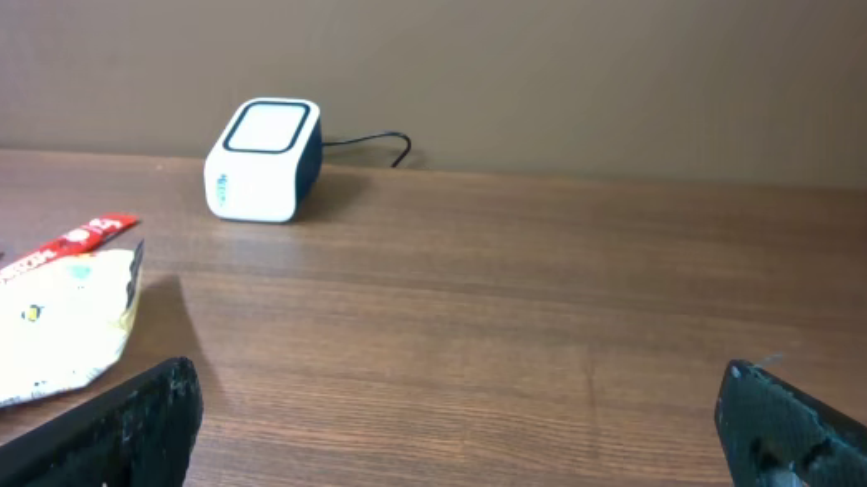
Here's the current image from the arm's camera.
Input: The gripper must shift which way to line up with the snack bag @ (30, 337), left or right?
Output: left
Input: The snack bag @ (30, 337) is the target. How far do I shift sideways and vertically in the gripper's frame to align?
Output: left 9.9 inches; down 5.4 inches
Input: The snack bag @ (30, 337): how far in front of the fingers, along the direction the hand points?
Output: 6.8 inches
